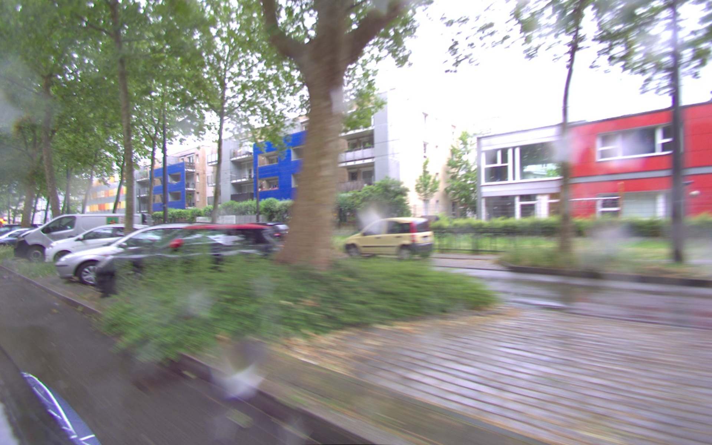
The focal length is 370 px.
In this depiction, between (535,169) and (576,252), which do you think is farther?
(535,169)

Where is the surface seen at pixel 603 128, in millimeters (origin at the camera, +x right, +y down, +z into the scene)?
(14967, -5353, 21874)

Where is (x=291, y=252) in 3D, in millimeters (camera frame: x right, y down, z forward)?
(-895, 468, 5643)

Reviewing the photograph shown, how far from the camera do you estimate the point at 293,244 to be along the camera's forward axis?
5646 mm

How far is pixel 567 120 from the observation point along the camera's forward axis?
10312mm

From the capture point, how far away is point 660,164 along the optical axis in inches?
788

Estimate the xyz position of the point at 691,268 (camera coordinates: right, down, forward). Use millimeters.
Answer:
(7255, 974, 7865)

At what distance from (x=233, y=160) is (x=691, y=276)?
45815 mm

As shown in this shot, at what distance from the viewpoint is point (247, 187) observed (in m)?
47.0

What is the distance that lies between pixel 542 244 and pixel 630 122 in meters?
16.1

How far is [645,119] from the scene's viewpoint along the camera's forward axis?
2046cm

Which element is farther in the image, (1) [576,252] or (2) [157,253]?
(1) [576,252]

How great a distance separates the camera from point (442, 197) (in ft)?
127

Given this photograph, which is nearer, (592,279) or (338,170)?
(592,279)

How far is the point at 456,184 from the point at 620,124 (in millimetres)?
17757

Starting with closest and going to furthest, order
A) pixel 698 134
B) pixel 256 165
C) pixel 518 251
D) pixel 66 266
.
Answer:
1. pixel 66 266
2. pixel 518 251
3. pixel 698 134
4. pixel 256 165

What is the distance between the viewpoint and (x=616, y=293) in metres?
9.11

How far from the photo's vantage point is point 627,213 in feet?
69.4

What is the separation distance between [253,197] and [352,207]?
16.8m

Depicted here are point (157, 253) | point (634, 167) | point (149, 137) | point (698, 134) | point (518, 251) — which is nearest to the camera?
point (157, 253)

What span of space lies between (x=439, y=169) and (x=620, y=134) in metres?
18.0

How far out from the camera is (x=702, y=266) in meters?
7.89

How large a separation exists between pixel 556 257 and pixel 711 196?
15708mm
